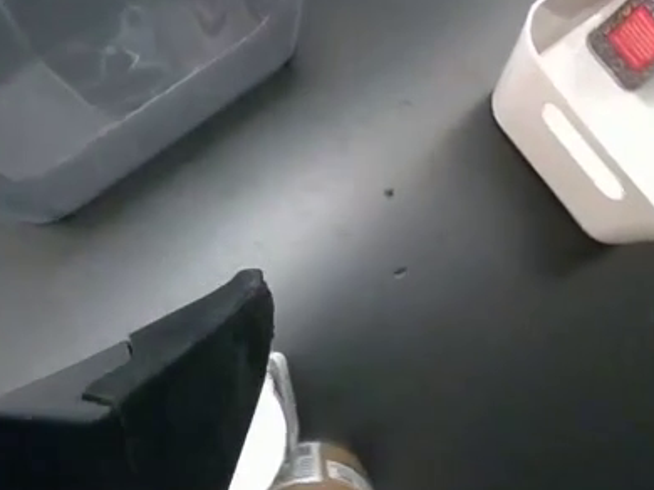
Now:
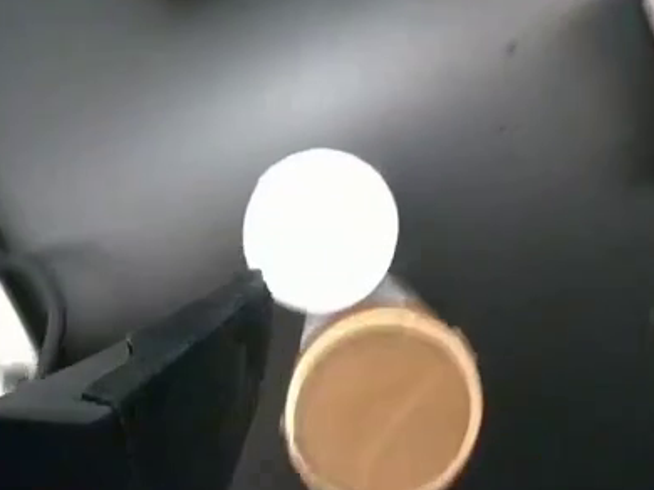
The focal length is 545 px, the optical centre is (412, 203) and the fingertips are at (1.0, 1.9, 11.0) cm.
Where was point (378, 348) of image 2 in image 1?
out of view
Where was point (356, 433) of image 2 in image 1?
out of view
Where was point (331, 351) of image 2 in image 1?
out of view
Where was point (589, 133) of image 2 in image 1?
[484, 248]
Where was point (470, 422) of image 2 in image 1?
out of view
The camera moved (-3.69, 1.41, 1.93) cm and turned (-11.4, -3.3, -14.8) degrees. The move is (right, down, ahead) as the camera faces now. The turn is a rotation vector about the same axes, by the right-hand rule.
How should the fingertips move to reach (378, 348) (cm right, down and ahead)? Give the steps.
In image 1: out of view, so can't triangulate
Depth: about 14.4 cm
Right of the camera = (x - centre x) * depth / focal length = (378 - 412) * 14.4 / 545 = -0.9 cm
Down from the camera = (y - centre y) * depth / focal length = (348 - 203) * 14.4 / 545 = 3.8 cm
From the fingertips = (right, down, depth) - fingertips = (-0.9, 3.8, 14.4) - (1.0, 1.9, 11.0) = (-1.9, 1.9, 3.4) cm
Between the fingers? no
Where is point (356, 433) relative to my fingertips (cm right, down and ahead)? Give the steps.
In image 1: out of view, so can't triangulate
Depth: about 14.2 cm
Right of the camera = (x - centre x) * depth / focal length = (356 - 412) * 14.2 / 545 = -1.5 cm
Down from the camera = (y - centre y) * depth / focal length = (433 - 203) * 14.2 / 545 = 6.0 cm
From the fingertips = (right, down, depth) - fingertips = (-1.5, 6.0, 14.2) - (1.0, 1.9, 11.0) = (-2.5, 4.1, 3.2) cm
Between the fingers? no
